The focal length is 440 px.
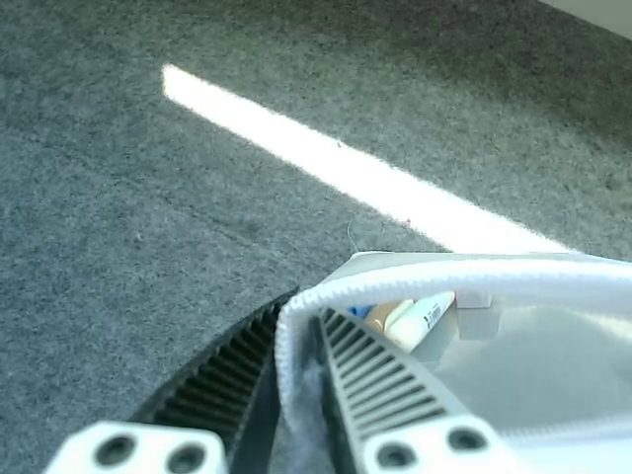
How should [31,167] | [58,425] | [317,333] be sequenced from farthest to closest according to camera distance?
[31,167] → [58,425] → [317,333]

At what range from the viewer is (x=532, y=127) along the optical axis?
342 millimetres

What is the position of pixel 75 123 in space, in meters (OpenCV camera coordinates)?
(-0.171, -0.080, 0.318)

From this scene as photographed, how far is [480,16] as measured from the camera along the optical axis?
1.207 ft

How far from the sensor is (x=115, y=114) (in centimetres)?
32.2

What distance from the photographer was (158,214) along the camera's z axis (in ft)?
0.992

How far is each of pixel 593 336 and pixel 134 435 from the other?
30.3 cm

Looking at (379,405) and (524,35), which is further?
(524,35)

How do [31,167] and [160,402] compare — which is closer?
[160,402]

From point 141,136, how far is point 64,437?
0.198 m

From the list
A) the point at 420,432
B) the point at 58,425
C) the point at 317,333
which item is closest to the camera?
the point at 420,432

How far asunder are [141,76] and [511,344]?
318mm

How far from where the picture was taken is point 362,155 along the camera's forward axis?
32.5cm

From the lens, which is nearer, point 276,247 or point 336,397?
point 336,397

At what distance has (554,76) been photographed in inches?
14.02

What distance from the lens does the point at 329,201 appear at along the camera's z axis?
0.313 m

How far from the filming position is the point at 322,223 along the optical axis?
0.308 meters

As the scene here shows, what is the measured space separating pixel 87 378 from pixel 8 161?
0.160m

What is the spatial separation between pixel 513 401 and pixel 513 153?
0.177 meters

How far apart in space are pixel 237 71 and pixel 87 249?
6.57 inches

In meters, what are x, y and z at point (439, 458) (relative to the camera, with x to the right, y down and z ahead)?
(0.019, 0.034, 0.069)

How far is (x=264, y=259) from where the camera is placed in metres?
0.298

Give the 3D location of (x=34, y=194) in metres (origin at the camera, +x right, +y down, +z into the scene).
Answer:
(-0.190, -0.029, 0.301)
